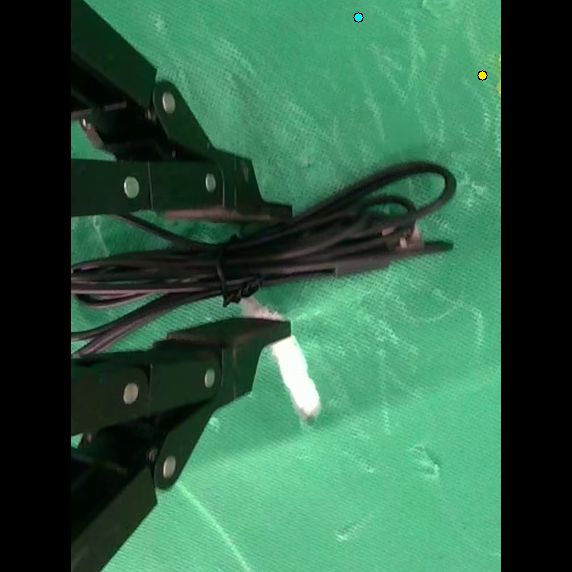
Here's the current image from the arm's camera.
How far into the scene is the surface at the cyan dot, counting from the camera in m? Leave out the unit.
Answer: 0.153
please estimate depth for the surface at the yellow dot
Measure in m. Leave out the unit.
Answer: 0.156
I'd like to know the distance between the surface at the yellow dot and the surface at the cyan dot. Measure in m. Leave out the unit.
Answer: 0.044
